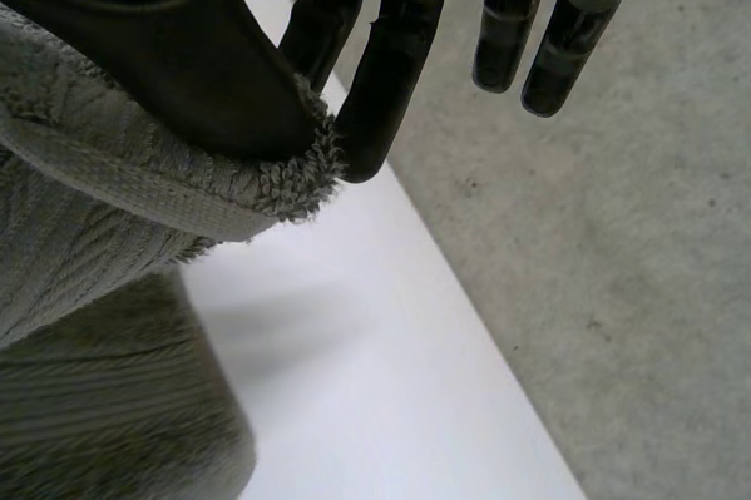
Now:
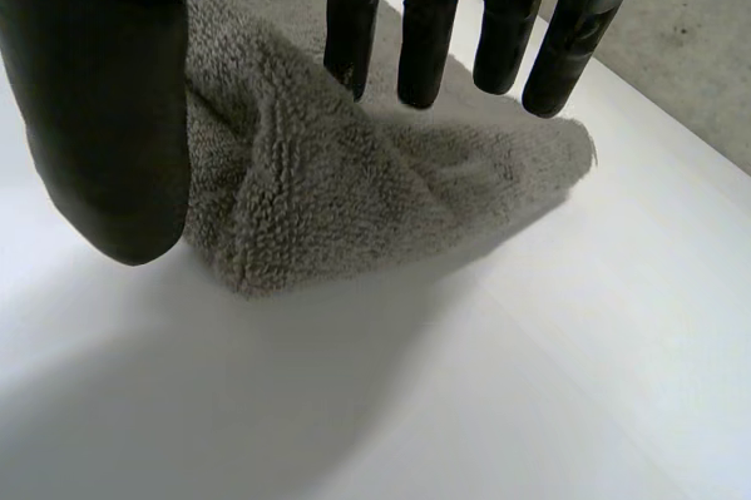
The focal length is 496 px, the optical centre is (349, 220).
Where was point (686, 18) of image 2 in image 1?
[478, 173]
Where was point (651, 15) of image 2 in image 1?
[452, 159]
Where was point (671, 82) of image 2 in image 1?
[454, 227]
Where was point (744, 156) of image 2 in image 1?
[493, 319]
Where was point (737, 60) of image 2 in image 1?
[507, 228]
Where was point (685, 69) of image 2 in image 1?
[467, 220]
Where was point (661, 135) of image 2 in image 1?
[414, 276]
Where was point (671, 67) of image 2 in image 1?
[457, 213]
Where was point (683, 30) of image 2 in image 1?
[474, 184]
